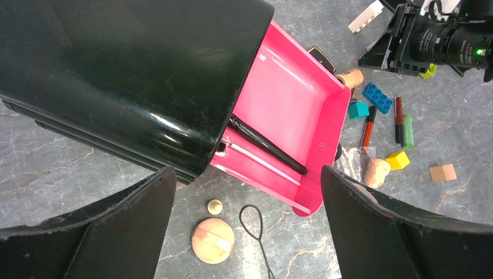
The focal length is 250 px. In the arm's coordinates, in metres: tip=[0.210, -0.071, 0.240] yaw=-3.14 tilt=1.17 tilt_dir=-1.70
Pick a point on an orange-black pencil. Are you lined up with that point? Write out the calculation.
Orange-black pencil: pixel (367, 131)
Going straight down, the gripper lands at: (200, 193)
Offset right in the image ≈ 0.307 m
Offset up in the image ≈ 0.120 m
Image right, in the arm's axes = (cos(yaw), sin(yaw)) = (cos(-3.14), sin(-3.14)) = (-1.000, -0.002)
Image up, in the arm's axes = (-sin(yaw), cos(yaw)) = (0.002, -1.000)
Move = offset right * image right + offset up * image up = 0.307 * (-1.000, -0.002) + 0.120 * (0.002, -1.000) = (-0.307, -0.121) m
New position = tip + move = (0.210, -0.071) + (-0.307, -0.121) = (-0.097, -0.192) m
Distance to move = sqrt((-0.307)^2 + (-0.121)^2) = 0.330 m
Lined up (within 0.02 m)? 0.330 >= 0.02, so no
